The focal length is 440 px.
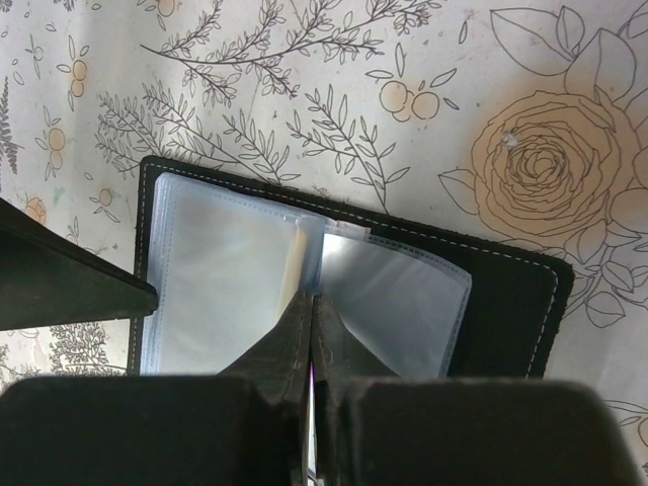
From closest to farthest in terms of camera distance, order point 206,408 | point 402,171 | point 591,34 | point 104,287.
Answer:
point 206,408 → point 591,34 → point 402,171 → point 104,287

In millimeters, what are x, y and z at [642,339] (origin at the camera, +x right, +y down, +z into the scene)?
(84, 25, 115)

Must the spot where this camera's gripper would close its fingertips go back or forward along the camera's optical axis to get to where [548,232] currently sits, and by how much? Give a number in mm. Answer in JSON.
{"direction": "back", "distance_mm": 27}

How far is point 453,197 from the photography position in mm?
132

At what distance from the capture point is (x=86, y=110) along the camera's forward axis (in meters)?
0.199

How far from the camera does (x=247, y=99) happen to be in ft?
0.524

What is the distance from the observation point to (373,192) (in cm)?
14.3

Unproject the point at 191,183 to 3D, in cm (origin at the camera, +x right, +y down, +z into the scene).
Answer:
(-5.2, -2.3, 17.0)

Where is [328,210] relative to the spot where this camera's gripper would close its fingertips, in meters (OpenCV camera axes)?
(0.005, -0.031, 0.001)

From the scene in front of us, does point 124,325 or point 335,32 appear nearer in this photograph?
point 335,32

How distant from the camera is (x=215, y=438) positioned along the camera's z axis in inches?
1.20

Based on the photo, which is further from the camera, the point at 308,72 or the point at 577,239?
the point at 308,72

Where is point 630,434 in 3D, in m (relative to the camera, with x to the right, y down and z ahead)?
(0.084, 0.052, 0.119)

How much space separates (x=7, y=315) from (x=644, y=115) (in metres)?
0.212

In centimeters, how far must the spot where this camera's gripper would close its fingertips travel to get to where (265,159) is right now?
5.4

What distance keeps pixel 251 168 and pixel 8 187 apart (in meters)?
0.163

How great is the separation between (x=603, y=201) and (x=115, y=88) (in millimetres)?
188

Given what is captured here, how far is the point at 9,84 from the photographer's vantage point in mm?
222

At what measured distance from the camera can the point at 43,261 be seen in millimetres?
149

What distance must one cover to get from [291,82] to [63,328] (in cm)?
18.1

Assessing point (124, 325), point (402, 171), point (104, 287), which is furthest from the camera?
point (124, 325)

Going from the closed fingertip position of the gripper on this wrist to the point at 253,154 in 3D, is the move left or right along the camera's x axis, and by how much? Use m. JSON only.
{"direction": "left", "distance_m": 0.022}

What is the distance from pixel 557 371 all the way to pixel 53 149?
0.235 meters

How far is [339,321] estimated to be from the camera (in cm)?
11.2

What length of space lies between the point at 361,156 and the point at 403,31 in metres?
0.039

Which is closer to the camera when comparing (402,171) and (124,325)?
(402,171)

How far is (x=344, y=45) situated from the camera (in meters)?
0.141
